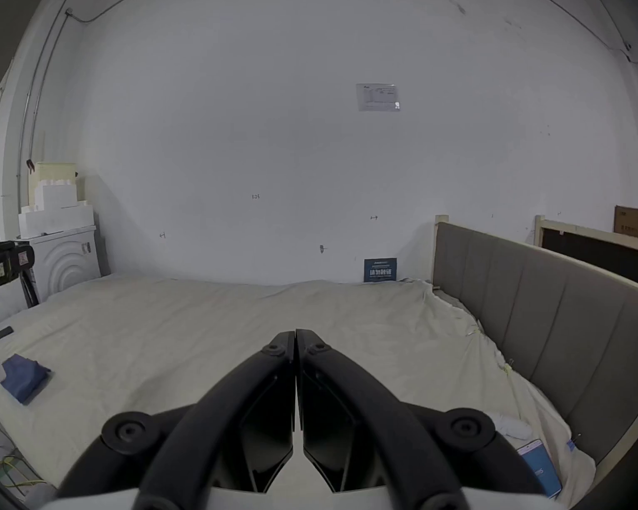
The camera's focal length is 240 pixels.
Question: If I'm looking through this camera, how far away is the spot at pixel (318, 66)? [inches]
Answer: about 38.9 inches

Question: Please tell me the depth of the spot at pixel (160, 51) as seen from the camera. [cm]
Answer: about 93.2 centimeters

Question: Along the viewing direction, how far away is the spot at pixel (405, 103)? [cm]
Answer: about 102.3 centimeters

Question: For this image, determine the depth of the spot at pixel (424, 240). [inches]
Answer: about 46.9 inches

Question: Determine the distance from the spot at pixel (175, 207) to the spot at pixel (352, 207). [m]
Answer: about 1.010 meters

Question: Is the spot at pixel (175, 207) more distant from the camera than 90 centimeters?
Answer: yes

